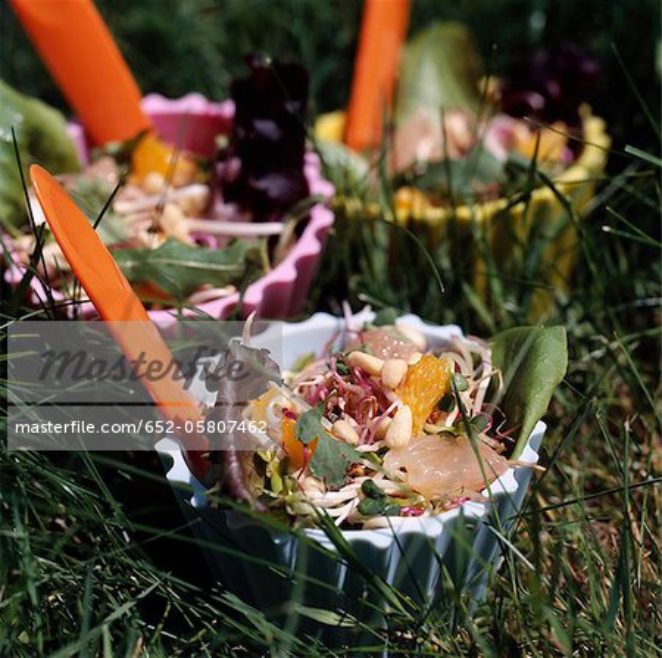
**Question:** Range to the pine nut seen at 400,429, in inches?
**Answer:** 16.8 inches

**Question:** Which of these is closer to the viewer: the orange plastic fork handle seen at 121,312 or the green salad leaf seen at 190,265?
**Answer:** the orange plastic fork handle

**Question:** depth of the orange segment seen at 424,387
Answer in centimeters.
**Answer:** 43.9 centimeters

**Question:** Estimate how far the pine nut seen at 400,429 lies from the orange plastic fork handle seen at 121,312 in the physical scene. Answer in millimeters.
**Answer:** 80 millimeters

